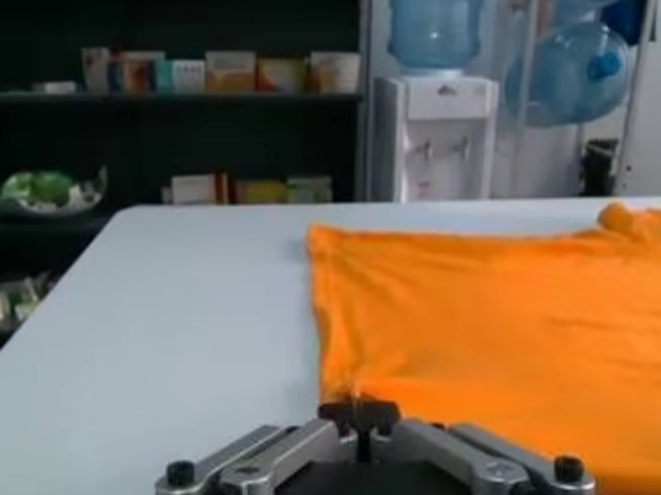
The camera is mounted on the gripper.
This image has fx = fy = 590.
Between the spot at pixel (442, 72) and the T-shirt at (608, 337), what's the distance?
My estimate is 139.8 cm.
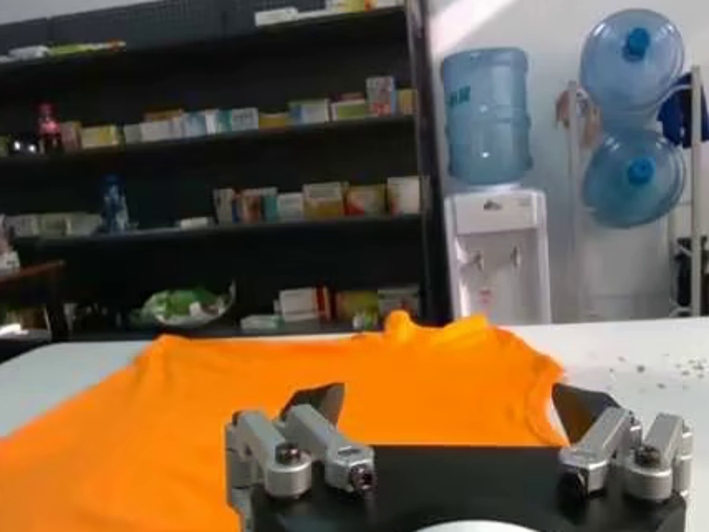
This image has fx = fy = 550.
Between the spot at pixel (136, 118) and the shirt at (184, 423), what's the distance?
My estimate is 191.1 cm.
